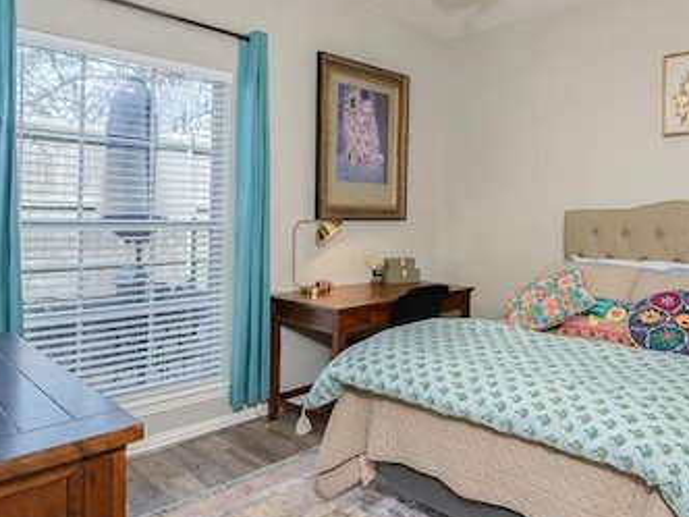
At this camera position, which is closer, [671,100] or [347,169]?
[671,100]

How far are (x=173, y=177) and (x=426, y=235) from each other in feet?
6.64

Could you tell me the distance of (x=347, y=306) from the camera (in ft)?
10.8

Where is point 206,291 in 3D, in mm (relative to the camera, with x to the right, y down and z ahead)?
(-748, 180, 3554)

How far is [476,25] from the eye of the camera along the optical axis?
415cm

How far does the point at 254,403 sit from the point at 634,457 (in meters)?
2.59

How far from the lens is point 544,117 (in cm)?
385

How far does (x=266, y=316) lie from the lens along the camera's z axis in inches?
142

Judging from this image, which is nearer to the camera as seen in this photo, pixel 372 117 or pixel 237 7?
pixel 237 7

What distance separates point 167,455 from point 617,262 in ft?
8.88

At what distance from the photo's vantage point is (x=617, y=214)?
133 inches

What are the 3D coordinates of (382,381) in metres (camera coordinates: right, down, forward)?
(0.17, 0.47, 2.27)

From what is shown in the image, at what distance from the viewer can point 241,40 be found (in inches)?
136

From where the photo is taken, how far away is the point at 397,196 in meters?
4.32

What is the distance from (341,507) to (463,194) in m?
2.64

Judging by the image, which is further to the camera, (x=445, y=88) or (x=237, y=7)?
(x=445, y=88)

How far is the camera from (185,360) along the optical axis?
3.51 metres

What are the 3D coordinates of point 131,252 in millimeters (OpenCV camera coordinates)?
(-1051, -45, 3265)

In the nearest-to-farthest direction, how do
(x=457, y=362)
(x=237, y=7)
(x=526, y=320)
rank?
1. (x=457, y=362)
2. (x=526, y=320)
3. (x=237, y=7)

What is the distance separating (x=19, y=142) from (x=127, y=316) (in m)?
0.97

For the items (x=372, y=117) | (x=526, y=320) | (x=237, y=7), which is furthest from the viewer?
(x=372, y=117)

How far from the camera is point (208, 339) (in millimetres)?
3584

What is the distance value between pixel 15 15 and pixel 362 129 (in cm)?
200
